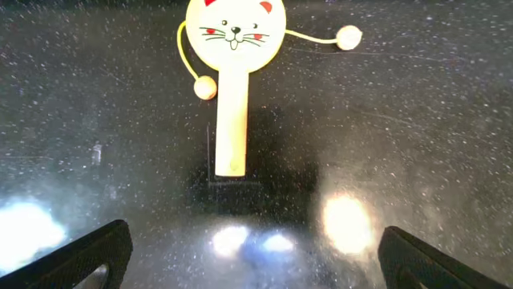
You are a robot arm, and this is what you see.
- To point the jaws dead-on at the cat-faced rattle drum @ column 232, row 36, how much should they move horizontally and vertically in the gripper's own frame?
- left by 1.2 centimetres, up by 6.1 centimetres
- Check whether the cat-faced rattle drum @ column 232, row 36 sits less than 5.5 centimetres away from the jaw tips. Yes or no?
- no
